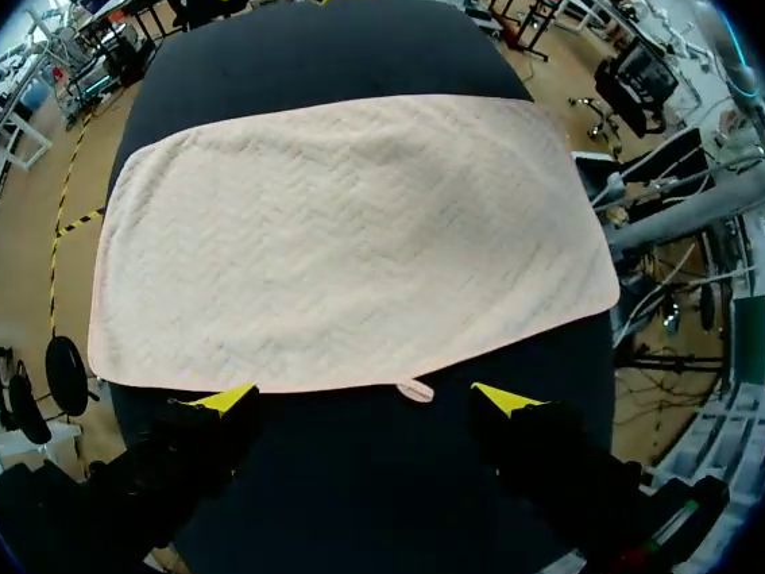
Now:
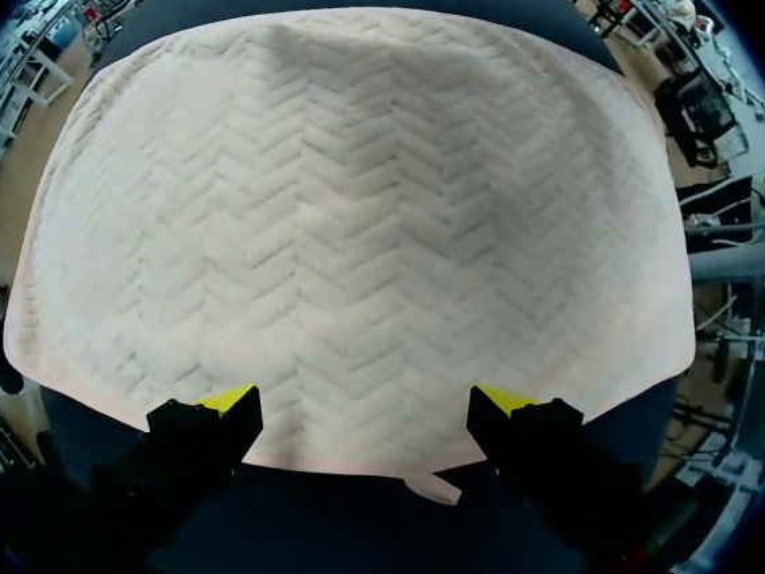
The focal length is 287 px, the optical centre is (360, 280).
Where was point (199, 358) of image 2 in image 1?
[270, 336]
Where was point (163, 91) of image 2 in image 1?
[205, 176]
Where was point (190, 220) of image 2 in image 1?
[253, 261]
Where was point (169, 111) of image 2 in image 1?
[215, 192]
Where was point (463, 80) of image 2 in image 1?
[395, 153]
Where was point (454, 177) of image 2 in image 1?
[394, 218]
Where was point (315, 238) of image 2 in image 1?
[327, 262]
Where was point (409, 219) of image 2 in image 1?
[373, 245]
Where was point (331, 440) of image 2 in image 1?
[352, 370]
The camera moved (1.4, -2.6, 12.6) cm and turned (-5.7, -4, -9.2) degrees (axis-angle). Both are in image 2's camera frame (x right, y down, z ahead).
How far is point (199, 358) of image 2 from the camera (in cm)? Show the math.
Same point in image 1: (270, 336)
Lens distortion: too large to triangulate
Estimated depth ≈ 12.6 cm
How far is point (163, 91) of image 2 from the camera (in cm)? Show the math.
Same point in image 1: (205, 176)
Lens distortion: too large to triangulate
Estimated depth ≈ 13.8 cm
